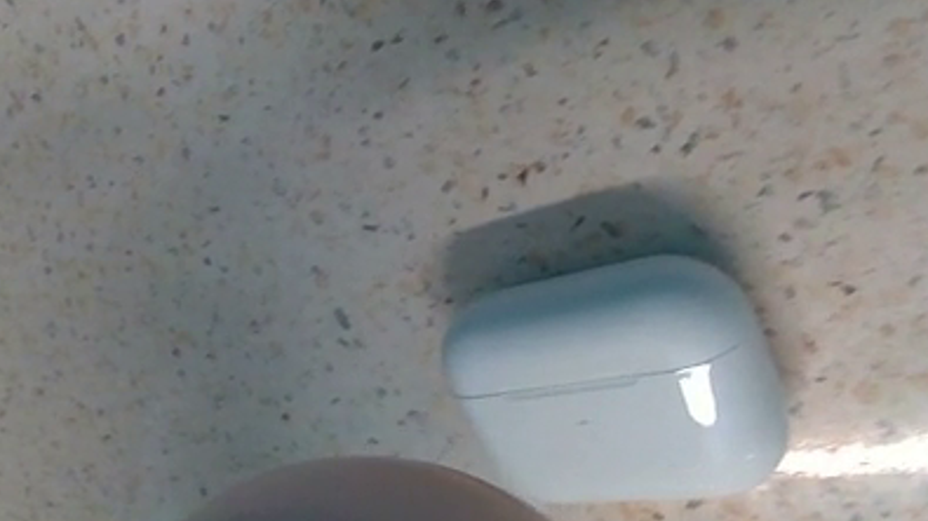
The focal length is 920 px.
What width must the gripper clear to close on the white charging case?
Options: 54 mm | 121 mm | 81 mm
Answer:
54 mm
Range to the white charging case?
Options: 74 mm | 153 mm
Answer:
153 mm
